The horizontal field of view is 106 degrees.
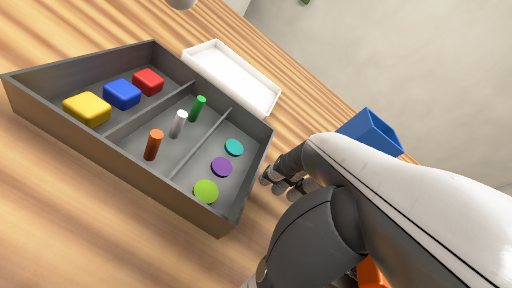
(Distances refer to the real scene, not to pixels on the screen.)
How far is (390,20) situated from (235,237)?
2.44m

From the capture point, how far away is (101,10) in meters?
0.37

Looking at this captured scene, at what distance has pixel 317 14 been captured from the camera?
78.18 inches

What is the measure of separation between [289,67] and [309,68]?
1.71 meters

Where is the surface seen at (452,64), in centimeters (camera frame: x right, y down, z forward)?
(192.4, -77.8, 190.4)

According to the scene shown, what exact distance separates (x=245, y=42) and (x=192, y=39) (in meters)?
0.24

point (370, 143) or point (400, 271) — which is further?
point (370, 143)

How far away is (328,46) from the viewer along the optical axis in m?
2.12

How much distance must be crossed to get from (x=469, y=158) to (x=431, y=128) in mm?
641

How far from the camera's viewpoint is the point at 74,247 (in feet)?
0.56

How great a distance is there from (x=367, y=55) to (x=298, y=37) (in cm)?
75.7

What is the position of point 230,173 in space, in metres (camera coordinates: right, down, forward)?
(-0.039, 0.045, 0.295)

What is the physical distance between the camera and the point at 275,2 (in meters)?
2.03

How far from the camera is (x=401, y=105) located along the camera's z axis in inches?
88.45

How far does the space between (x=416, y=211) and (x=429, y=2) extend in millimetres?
2538

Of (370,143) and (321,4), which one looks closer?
(370,143)

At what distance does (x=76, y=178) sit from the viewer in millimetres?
201

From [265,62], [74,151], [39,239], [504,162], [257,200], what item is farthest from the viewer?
[504,162]

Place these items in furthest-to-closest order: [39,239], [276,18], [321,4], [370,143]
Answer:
1. [276,18]
2. [321,4]
3. [370,143]
4. [39,239]

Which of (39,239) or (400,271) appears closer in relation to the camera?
(400,271)

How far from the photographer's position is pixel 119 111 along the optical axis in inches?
10.47

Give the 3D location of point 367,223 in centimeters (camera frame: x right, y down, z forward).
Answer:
(4.5, 3.2, 7.9)

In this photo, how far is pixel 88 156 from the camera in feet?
0.70
